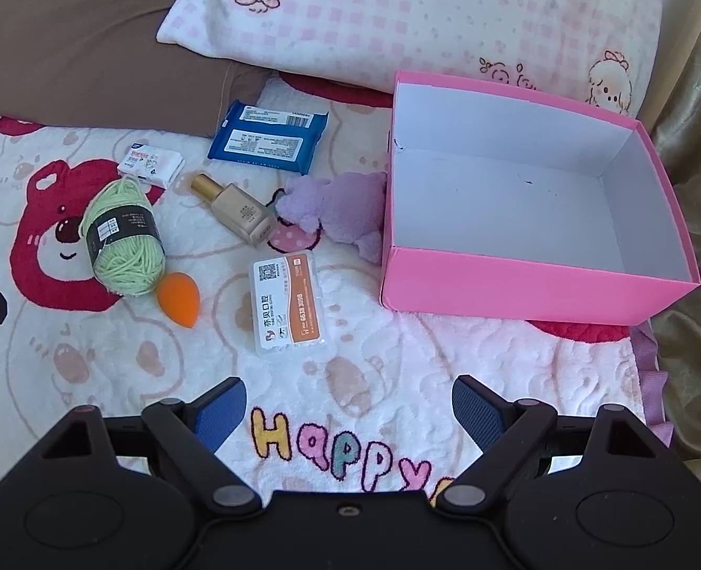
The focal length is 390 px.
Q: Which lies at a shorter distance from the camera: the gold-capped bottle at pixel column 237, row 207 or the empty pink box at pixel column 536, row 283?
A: the empty pink box
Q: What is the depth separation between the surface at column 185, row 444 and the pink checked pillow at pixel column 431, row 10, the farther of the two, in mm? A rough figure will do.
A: 298 millimeters
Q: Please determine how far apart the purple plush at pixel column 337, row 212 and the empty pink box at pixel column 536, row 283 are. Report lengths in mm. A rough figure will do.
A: 184 millimeters
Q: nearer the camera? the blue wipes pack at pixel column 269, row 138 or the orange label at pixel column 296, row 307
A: the orange label
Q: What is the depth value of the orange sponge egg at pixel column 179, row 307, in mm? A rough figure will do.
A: 322 millimeters
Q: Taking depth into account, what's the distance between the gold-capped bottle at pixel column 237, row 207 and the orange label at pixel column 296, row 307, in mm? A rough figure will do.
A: 125 millimeters
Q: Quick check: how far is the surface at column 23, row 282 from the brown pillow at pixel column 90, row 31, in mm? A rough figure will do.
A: 345 millimeters
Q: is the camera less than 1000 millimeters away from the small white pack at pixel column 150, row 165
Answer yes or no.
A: yes
